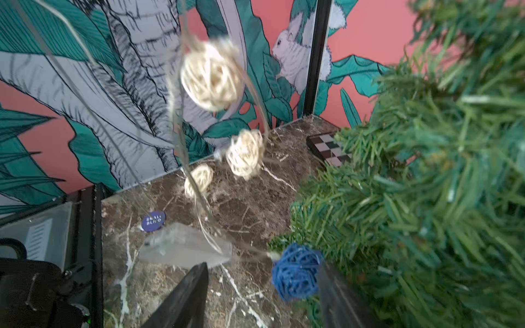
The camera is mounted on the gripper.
The left-right offset of the purple chip with respect to the end effector is 23.1 centimetres to the left.
To be level with the purple chip, the gripper must still advance 24.3 centimetres.
